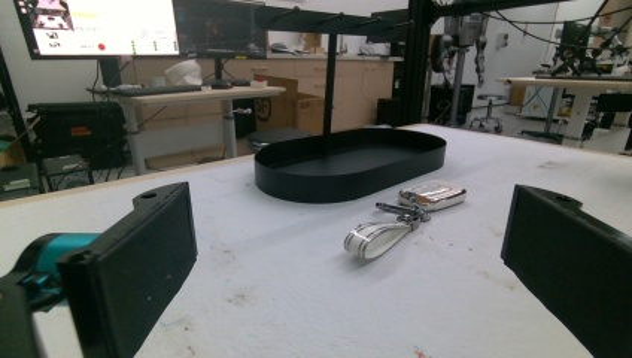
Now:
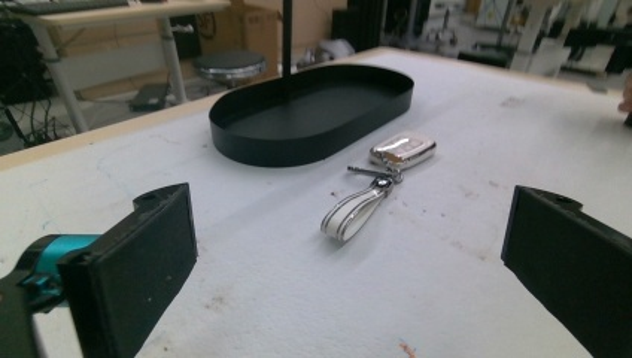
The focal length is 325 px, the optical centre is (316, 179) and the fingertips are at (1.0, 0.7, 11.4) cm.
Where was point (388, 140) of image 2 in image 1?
[417, 186]
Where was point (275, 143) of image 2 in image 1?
[309, 180]
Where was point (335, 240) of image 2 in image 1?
[358, 259]
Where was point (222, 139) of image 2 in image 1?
[263, 176]
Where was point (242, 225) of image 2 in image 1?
[271, 243]
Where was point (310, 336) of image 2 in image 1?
[323, 334]
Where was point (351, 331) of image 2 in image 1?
[365, 335]
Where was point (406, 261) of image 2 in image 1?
[428, 283]
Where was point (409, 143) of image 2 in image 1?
[437, 188]
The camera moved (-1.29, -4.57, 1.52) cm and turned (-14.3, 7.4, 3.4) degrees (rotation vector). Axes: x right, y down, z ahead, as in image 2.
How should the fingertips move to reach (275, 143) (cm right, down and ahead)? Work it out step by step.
In image 1: (309, 180)
Lens distortion: small
Without the rotation = (309, 180) rotated by (14.3, -7.4, -3.4) degrees = (263, 98)
Parallax in y = 98 − 143 = -45 px
Pixels from centre = 98 − 179 = -81 px
Depth = (focal length × move down − pixels from centre × move ahead) / parallax = (325 × (-4.57) − (-81) × 1.52) / (-45) = (-1485.25 − (-123.12)) / (-45) = -1362.13 / (-45) = 30.3 cm
Right of the camera = (x − centre x) × depth / focal length = (275 − 316) × 30.3 / 325 = -3.8 cm
Down from the camera = (y − centre y) × depth / focal length = (143 − 179) × 30.3 / 325 = -3.4 cm
From the fingertips = (right, down, depth) − fingertips = (-3.8, -3.4, 30.3) − (1.0, 0.7, 11.4) = (-4.8, -4.1, 18.9) cm
Is that point where the fingertips would close? no
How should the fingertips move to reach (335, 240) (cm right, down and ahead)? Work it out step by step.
In image 1: (358, 259)
Lens distortion: small
Without the rotation = (358, 259) rotated by (14.3, -7.4, -3.4) degrees = (317, 175)
Parallax in y = 175 − 240 = -65 px
Pixels from centre = 175 − 179 = -4 px
Depth = (focal length × move down − pixels from centre × move ahead) / parallax = (325 × (-4.57) − (-4) × 1.52) / (-65) = (-1485.25 − (-6.08)) / (-65) = -1479.17 / (-65) = 22.8 cm
Right of the camera = (x − centre x) × depth / focal length = (335 − 316) × 22.8 / 325 = 1.3 cm
Down from the camera = (y − centre y) × depth / focal length = (240 − 179) × 22.8 / 325 = 4.3 cm
From the fingertips = (right, down, depth) − fingertips = (1.3, 4.3, 22.8) − (1.0, 0.7, 11.4) = (0.3, 3.6, 11.4) cm
Is that point where the fingertips would close? no
